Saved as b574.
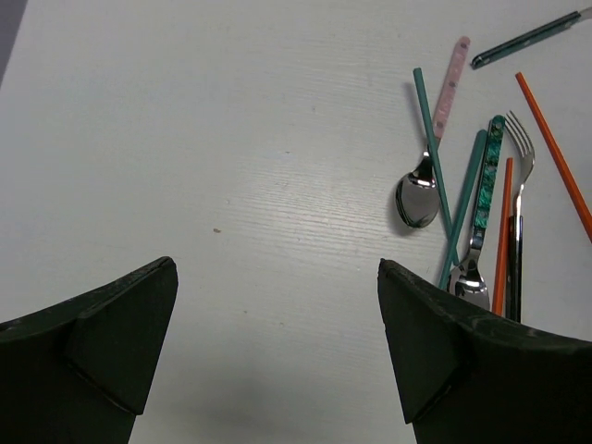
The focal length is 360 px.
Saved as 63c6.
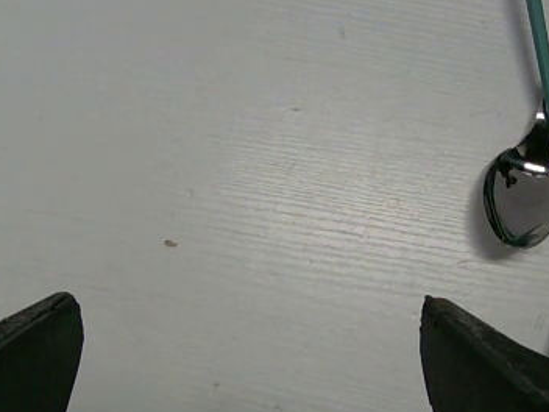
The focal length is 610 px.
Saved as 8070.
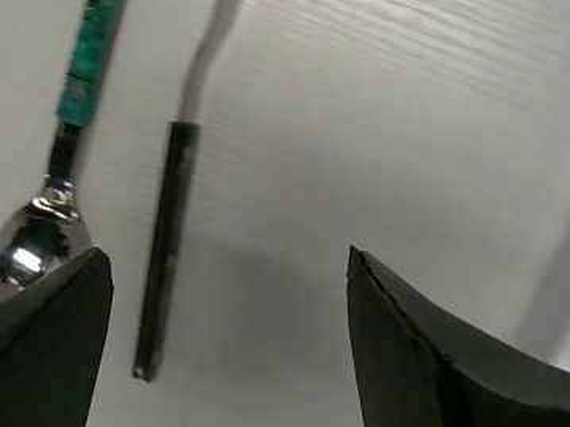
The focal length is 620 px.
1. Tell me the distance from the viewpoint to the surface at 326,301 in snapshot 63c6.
12.7 inches.
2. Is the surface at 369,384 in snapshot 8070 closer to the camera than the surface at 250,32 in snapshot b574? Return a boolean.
True
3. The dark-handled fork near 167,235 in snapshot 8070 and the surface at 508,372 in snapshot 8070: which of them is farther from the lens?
The dark-handled fork near 167,235 in snapshot 8070.
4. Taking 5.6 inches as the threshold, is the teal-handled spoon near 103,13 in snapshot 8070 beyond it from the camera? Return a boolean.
True
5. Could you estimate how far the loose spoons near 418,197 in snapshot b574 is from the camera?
12.6 inches.
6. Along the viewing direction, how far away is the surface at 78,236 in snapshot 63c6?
13.3 inches.
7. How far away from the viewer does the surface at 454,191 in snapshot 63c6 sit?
13.0 inches.
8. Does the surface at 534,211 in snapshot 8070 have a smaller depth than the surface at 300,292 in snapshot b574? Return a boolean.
True
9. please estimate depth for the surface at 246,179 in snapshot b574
13.8 inches.
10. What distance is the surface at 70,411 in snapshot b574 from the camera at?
3.1 inches.
